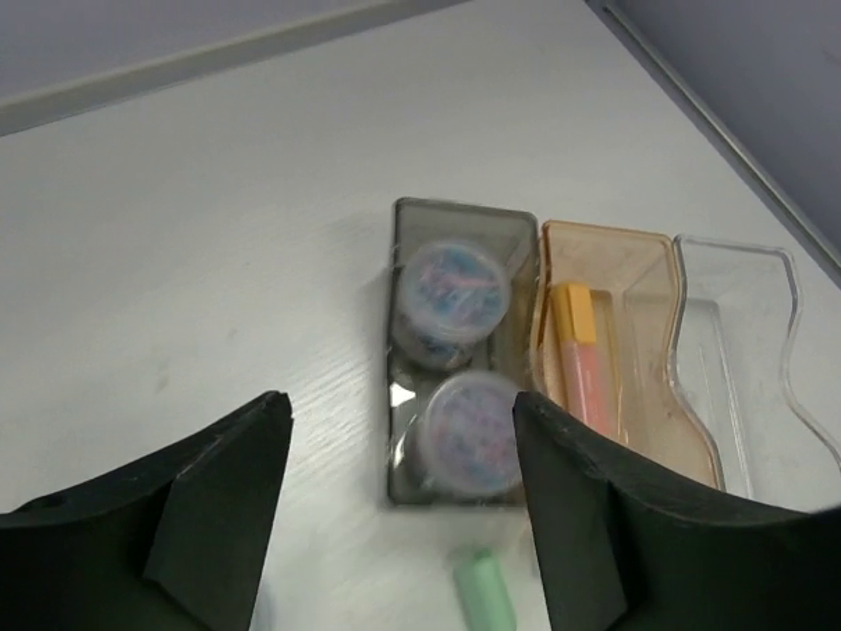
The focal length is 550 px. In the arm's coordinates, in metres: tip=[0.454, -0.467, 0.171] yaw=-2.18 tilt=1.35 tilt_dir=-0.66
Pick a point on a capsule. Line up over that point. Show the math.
Capsule: at (485, 596)
Spot straight below the gripper: (350, 500)
Gap right in the picture ≈ 0.066 m
Gap up in the picture ≈ -0.047 m
Picture right, in the arm's axes = (cos(yaw), sin(yaw)) = (cos(-2.18), sin(-2.18)) = (-0.572, -0.820)
Picture up, in the arm's axes = (-sin(yaw), cos(yaw)) = (0.820, -0.572)
Move = gap right × picture right + gap up × picture up = 0.066 × (-0.572, -0.820) + (-0.047) × (0.820, -0.572) = (-0.076, -0.027) m
Target = tip + move = (0.454, -0.467) + (-0.076, -0.027) = (0.378, -0.494) m
Distance to move = √((-0.076)² + (-0.027)²) = 0.081 m
Already lined up (within 0.02 m)? 0.081 ≥ 0.02, so no
